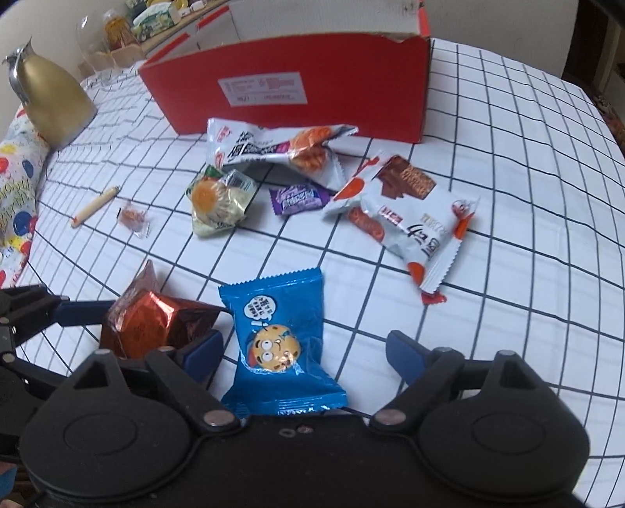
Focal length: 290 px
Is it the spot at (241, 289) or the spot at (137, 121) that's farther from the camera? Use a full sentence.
Out of the spot at (241, 289) and the spot at (137, 121), the one further from the camera is the spot at (137, 121).

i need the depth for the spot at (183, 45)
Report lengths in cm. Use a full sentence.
The spot at (183, 45) lies at roughly 25.3 centimetres from the camera.

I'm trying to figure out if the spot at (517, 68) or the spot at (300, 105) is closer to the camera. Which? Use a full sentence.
When the spot at (517, 68) and the spot at (300, 105) are compared by distance to the camera, the closer is the spot at (300, 105).

